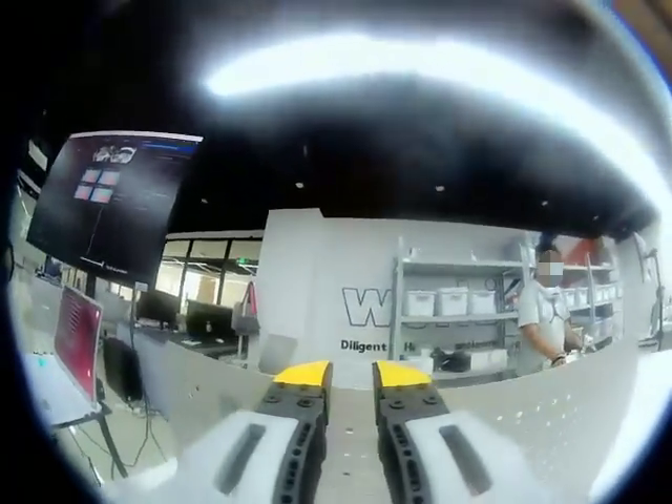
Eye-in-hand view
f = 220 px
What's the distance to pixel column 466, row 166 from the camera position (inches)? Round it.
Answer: 80
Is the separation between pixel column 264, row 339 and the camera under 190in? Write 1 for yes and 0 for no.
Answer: 1
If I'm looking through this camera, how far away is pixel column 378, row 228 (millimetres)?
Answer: 2897
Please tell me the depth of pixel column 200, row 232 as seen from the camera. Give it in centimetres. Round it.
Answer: 374
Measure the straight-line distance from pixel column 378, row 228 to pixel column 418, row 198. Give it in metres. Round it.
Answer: 0.65
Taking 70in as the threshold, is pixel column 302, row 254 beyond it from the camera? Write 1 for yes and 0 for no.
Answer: 1
